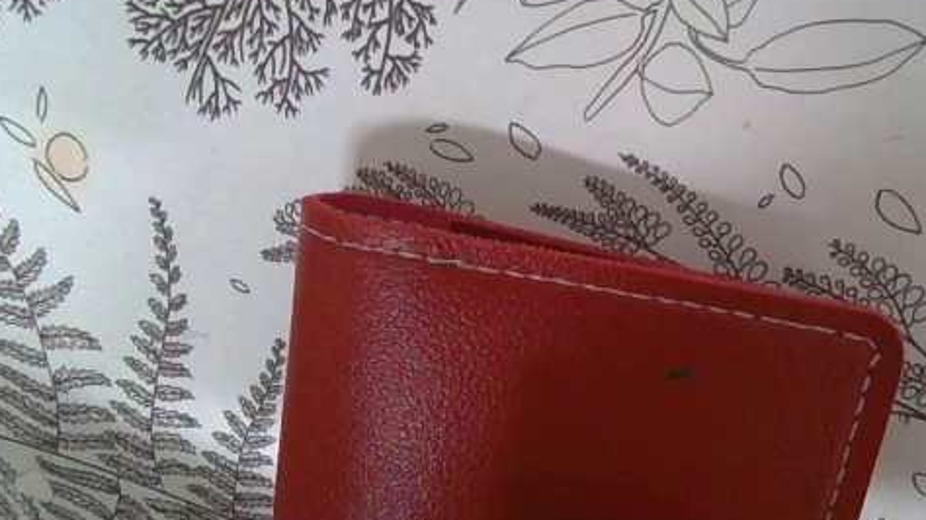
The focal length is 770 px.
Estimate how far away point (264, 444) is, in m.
0.12
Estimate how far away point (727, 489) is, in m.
0.09
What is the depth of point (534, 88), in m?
0.10
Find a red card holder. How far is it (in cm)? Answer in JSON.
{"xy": [501, 386], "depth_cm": 8.9}
